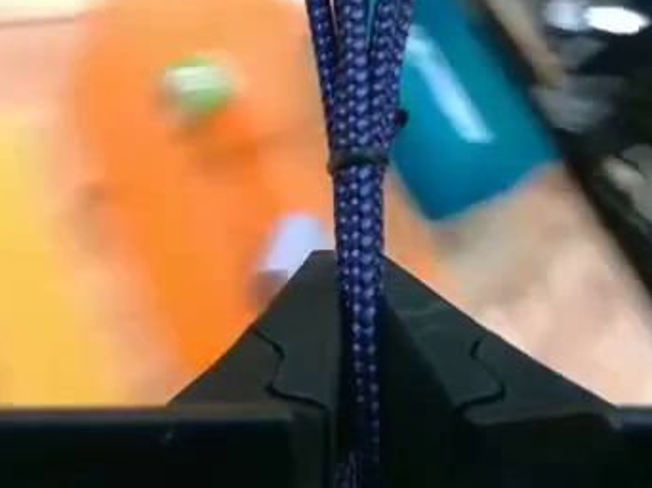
Prompt: With respect to the camera, is the lavender cube seen at (292, 237) moved farther or closer when it's brought to the knot?
Response: Closer

Prompt: To avoid the knot, does the gripper need to move down or up in the image?
Response: Down

Prompt: To get the knot over to the orange bin seen at (212, 185), would it have to move closer to the camera or farther from the camera?
Response: Farther

Prompt: If the knot seen at (349, 161) marks the destination, how far should the green ball seen at (193, 84) travel left/right, up/down and forward/back as the camera sees it?
Response: Right: 65mm / down: 49mm / back: 272mm

